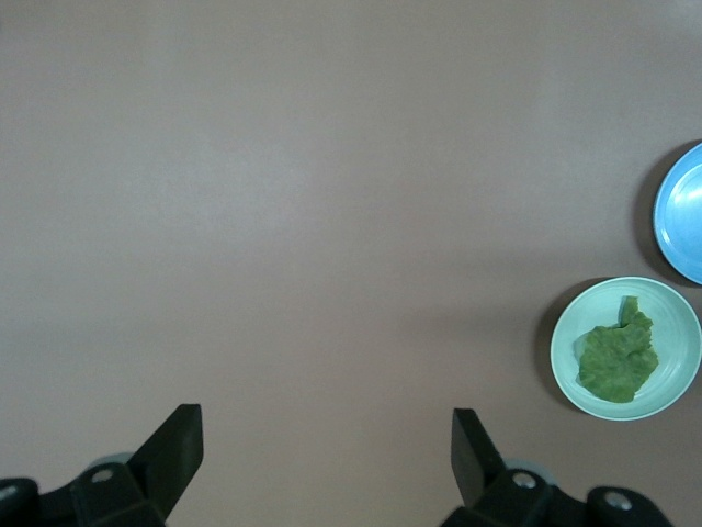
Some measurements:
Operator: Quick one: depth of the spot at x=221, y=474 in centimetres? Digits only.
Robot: 63.3
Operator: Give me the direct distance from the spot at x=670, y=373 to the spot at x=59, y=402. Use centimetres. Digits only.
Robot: 87.7
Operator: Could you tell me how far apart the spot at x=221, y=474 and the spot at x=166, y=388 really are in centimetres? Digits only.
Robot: 15.4
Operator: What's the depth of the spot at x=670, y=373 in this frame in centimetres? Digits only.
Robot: 57.9
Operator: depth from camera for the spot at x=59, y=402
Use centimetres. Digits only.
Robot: 62.8
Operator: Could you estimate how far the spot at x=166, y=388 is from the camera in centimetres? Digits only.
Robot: 61.9
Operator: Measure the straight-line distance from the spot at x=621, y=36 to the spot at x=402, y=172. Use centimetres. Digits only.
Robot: 32.8
